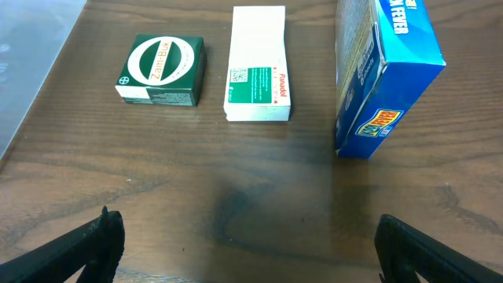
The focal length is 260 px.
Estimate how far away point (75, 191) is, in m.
0.187
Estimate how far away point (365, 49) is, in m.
0.143
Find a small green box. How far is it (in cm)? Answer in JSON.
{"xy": [161, 70], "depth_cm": 21.1}
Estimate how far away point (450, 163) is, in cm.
19.8
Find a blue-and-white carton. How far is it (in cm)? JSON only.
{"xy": [386, 75], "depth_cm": 12.0}
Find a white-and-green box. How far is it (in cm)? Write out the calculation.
Position in the image: (257, 64)
Opposite edges: (229, 63), (286, 63)
Span in the image = 286 - 229 = 57 px
True span ≈ 4.7 cm
Depth = focal length × true span / span in the image = 260 × 4.7 / 57 = 21.4 cm
